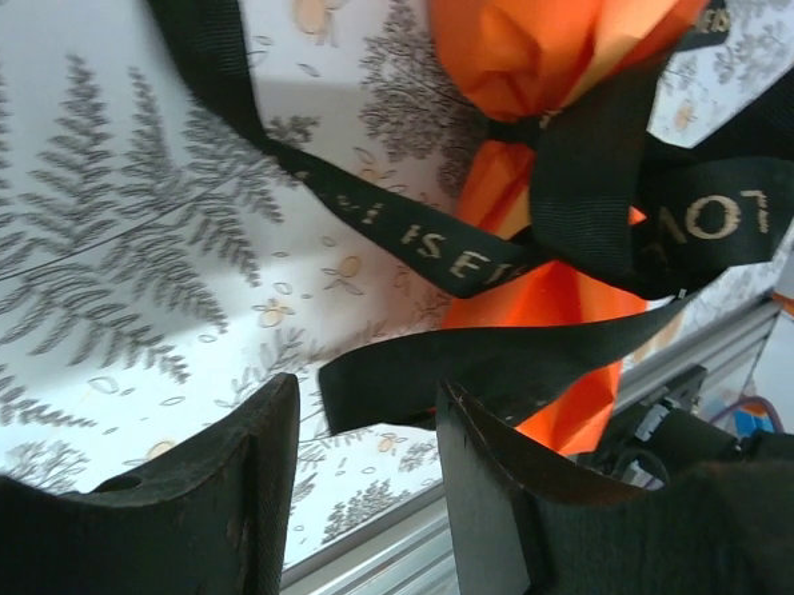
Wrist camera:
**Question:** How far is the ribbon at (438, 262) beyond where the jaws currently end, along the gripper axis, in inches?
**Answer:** 1.0 in

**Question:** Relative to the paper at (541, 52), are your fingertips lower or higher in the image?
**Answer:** lower

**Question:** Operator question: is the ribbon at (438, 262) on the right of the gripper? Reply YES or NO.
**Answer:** YES

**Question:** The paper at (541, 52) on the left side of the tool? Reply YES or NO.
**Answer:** NO

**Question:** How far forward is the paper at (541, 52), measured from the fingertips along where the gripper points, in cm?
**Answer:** 6.0 cm

